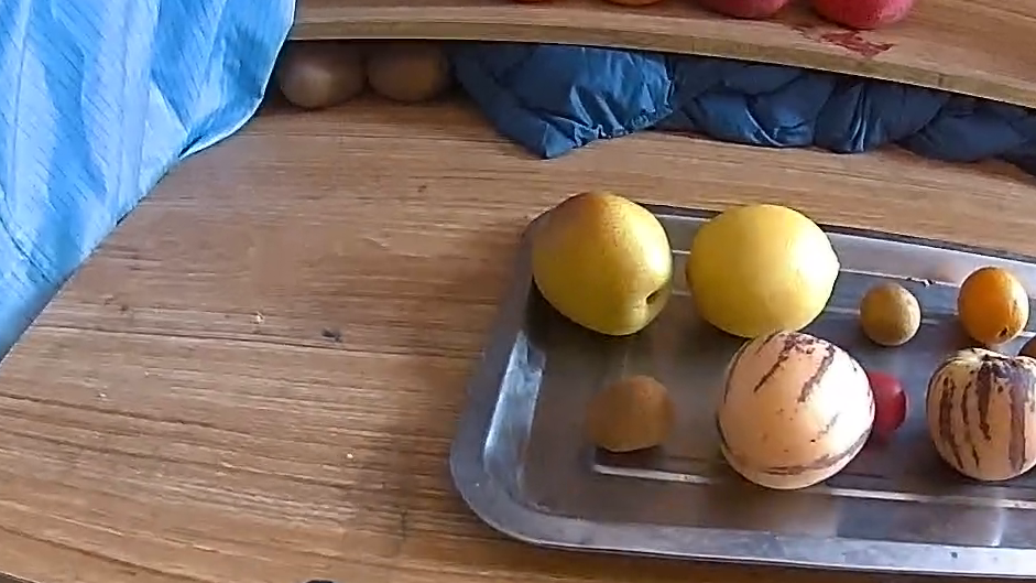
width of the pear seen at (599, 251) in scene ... 55 mm.
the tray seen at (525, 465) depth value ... 279 mm.
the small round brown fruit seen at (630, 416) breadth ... 30 mm.
